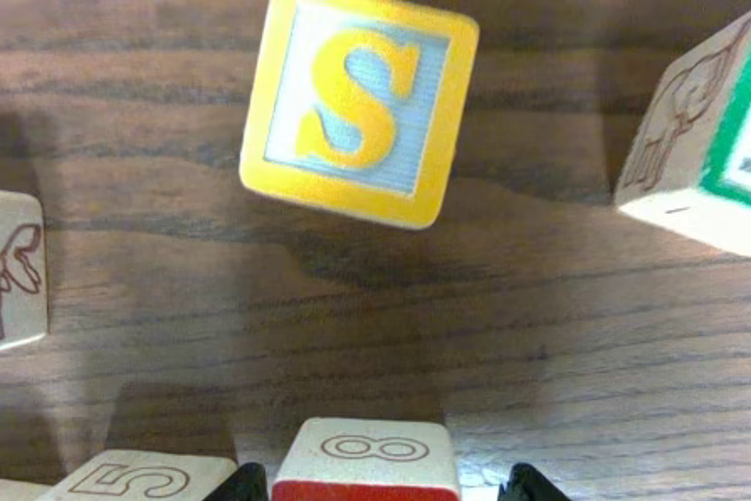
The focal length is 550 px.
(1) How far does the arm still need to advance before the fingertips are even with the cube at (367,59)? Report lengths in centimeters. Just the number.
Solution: 1.3
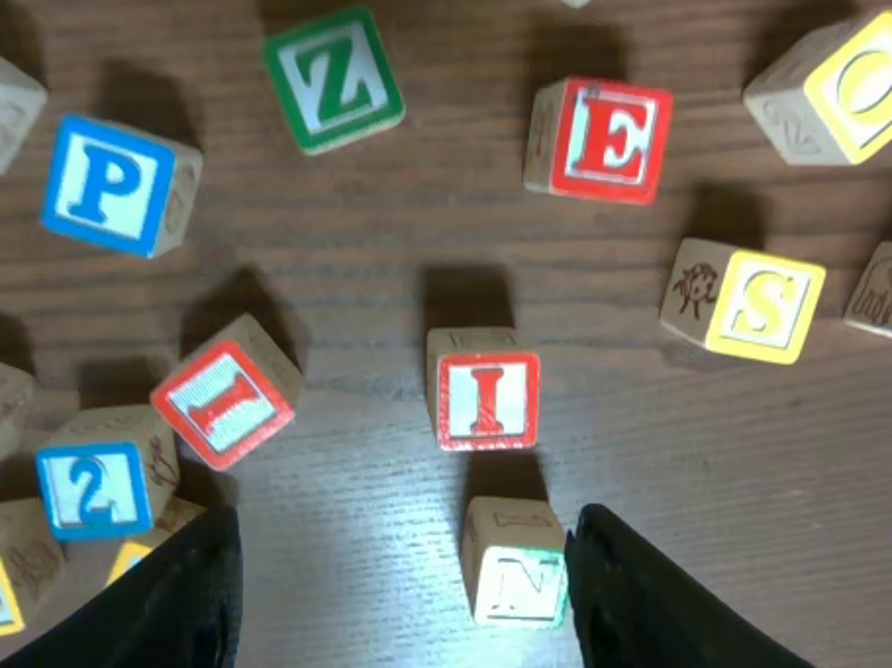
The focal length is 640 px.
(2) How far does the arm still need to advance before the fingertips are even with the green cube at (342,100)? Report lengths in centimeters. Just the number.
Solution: 10.1
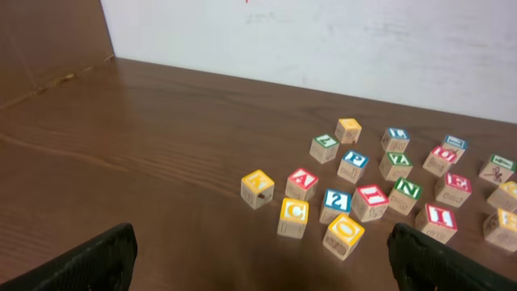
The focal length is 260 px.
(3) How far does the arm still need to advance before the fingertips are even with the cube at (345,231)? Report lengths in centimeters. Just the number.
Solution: 13.6
